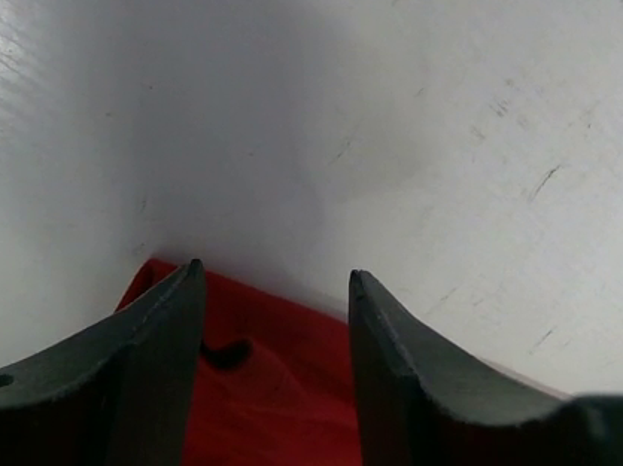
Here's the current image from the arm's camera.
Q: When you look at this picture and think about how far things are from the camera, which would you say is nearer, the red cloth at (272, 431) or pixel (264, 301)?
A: pixel (264, 301)
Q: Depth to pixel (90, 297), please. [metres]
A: approx. 0.168 m
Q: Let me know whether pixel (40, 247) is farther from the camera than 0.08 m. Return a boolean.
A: true
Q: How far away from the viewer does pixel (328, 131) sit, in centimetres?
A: approx. 15.9 cm
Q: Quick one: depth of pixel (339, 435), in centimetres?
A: approx. 22.9 cm
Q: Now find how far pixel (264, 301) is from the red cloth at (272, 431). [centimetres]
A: approx. 5.9 cm
